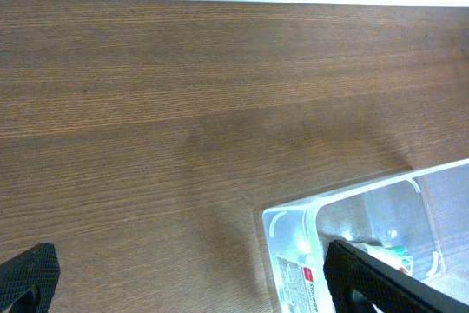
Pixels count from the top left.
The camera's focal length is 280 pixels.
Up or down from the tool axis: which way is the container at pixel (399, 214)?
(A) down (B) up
A
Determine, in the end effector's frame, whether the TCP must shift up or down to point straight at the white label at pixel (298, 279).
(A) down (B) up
A
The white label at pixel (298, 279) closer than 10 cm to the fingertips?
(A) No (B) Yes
A
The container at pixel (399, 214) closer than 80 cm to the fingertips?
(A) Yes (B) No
A
